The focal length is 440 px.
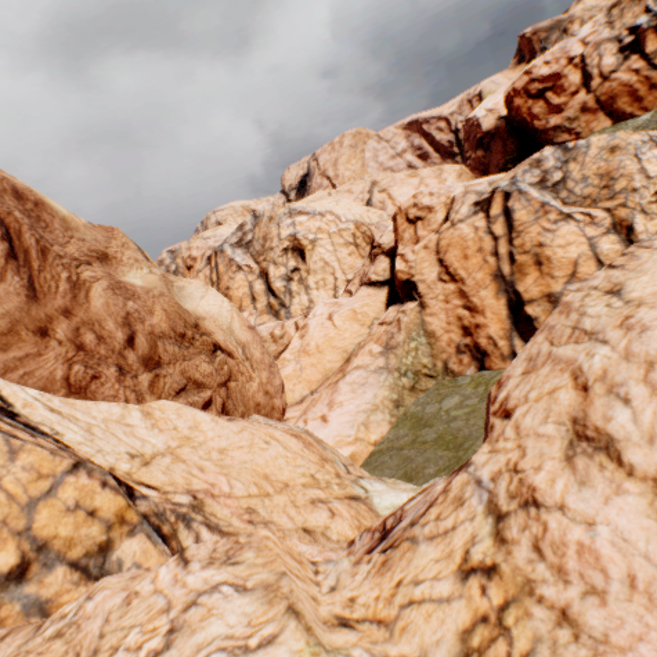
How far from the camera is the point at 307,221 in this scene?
37.6m

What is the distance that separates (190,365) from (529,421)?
1197 centimetres

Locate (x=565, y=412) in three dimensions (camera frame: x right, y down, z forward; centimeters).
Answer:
(177, 62, 348)

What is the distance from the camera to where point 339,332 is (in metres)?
23.8

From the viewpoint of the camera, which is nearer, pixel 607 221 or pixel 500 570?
pixel 500 570

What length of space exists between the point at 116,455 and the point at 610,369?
8.91 metres

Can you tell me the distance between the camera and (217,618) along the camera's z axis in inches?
123

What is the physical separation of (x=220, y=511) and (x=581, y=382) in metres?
7.58

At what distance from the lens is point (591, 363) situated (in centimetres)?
351

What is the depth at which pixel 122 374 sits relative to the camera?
11.4m

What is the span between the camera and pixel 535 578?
9.84 feet

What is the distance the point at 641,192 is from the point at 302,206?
2693 centimetres

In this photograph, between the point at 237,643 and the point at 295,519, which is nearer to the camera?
the point at 237,643

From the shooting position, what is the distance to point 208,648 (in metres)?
2.94

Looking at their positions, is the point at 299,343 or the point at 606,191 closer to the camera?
the point at 606,191

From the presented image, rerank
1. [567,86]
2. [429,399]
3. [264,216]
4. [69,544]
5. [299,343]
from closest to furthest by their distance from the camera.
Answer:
[69,544] → [429,399] → [299,343] → [264,216] → [567,86]

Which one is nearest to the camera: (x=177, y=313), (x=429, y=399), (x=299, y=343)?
(x=177, y=313)

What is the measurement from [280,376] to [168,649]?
1840 centimetres

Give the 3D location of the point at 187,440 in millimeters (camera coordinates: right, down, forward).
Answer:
(-3567, 2774, 11257)

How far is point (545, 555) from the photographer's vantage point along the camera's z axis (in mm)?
3064

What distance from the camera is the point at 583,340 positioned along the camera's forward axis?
3.79 meters

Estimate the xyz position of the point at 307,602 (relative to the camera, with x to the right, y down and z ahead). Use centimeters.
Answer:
(-15, 192, 330)

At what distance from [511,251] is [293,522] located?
13925mm
